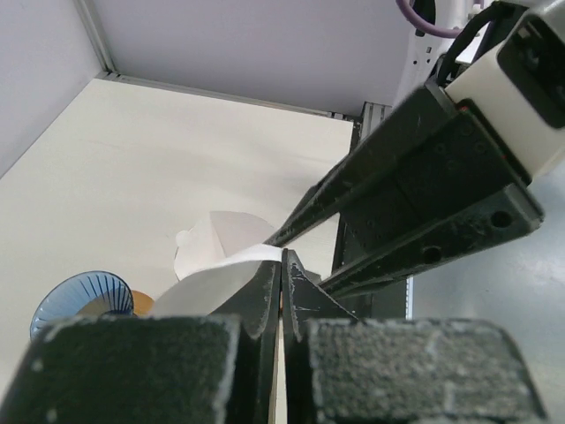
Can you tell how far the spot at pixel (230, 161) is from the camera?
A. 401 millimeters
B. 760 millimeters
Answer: B
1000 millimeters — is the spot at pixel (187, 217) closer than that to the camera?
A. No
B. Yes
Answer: B
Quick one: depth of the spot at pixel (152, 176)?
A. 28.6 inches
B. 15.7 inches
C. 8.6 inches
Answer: A
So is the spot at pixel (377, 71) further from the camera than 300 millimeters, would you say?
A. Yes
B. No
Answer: A
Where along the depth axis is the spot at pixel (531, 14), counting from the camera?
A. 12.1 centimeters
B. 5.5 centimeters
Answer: A
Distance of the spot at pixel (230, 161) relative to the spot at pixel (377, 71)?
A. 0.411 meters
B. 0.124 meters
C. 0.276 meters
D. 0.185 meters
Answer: A
